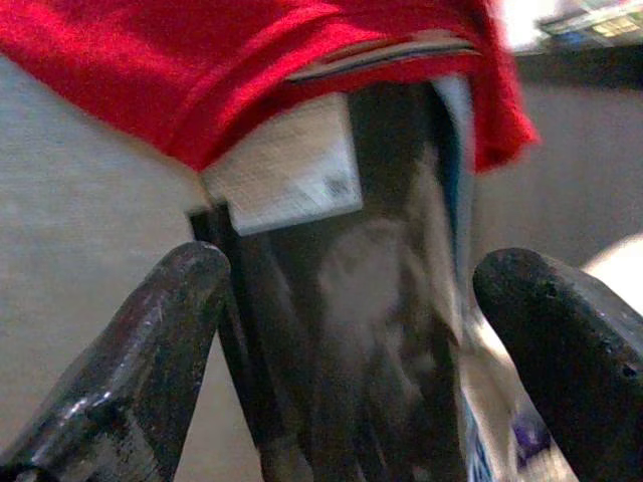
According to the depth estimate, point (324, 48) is 13.9 centimeters from the camera.
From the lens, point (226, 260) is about 10.2 centimeters away.
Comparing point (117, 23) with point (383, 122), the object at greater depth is point (383, 122).
